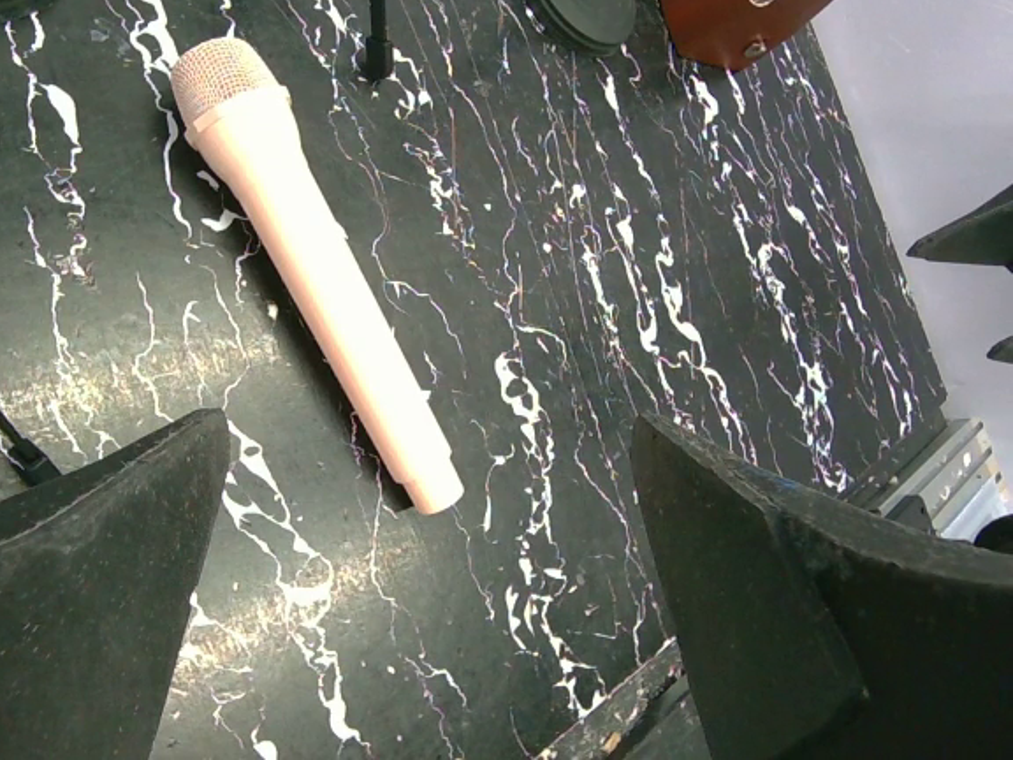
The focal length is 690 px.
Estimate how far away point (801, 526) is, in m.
0.084
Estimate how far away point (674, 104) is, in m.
0.552
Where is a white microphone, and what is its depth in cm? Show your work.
Pixel: (236, 113)
Endpoints: (202, 44), (435, 511)
Size in the image = sqrt((435 - 202)^2 + (511 - 44)^2) = 522 px
Physical size ≈ 23.1 cm
Distance from the camera = focal length * physical size / size in the image = 690 * 23.1 / 522 = 30.5 cm
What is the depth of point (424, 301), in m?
0.374
